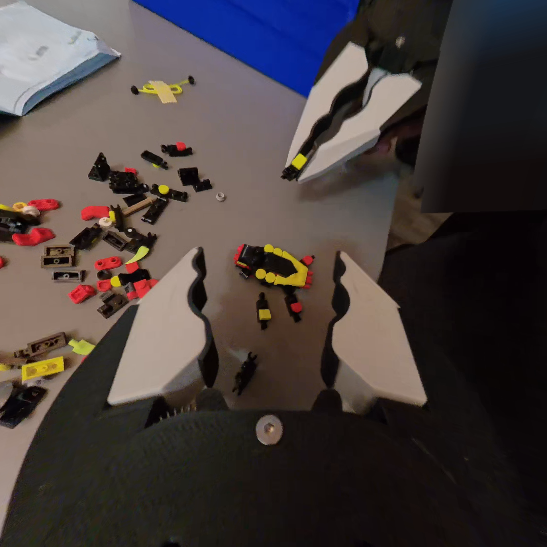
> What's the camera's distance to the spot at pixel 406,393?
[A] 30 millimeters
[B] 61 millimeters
B
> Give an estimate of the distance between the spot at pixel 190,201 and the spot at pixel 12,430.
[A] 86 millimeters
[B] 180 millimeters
B
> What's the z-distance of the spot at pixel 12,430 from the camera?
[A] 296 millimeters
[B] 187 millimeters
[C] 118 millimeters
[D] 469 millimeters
C
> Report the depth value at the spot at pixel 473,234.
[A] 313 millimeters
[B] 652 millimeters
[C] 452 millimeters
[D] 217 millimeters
D
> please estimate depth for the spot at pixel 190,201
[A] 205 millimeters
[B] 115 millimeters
A
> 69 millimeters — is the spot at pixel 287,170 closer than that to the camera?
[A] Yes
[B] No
B
